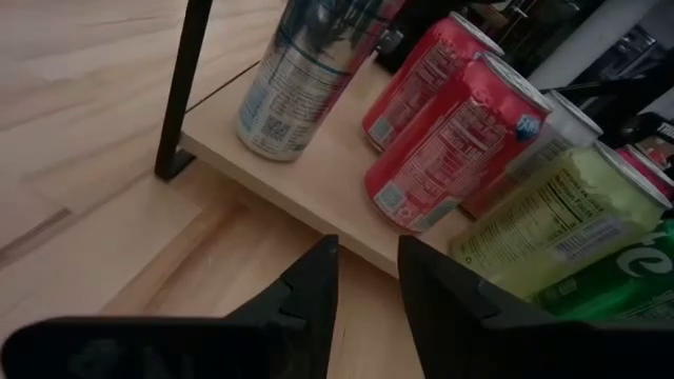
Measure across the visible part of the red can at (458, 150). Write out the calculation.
True size: about 6.5 cm
Edge pixels: (420, 112), (489, 181)
Size in the image = sqrt((489 - 420)^2 + (181 - 112)^2) = 98 px
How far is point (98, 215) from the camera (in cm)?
19.5
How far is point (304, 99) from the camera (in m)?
0.202
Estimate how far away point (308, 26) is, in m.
0.175
